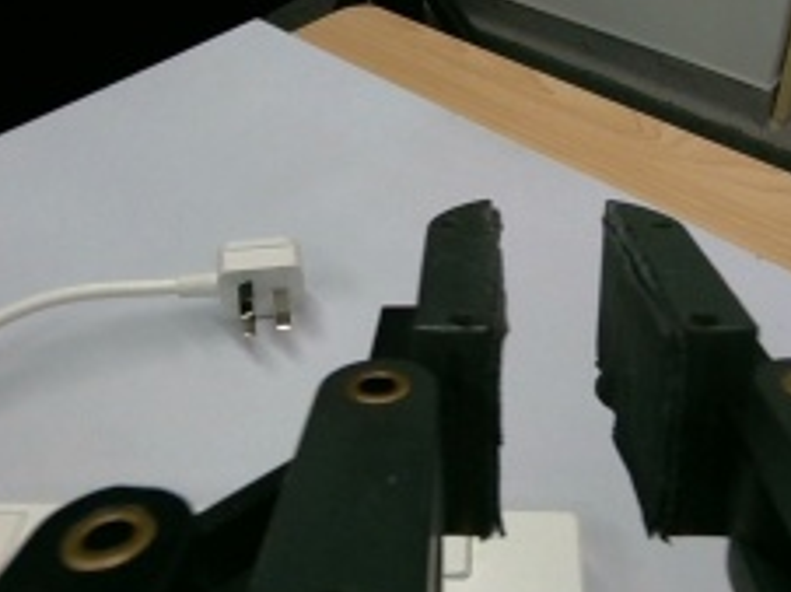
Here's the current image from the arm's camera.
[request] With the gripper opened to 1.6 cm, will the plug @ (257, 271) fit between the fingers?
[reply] No.
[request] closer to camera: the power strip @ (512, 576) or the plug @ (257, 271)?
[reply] The power strip.
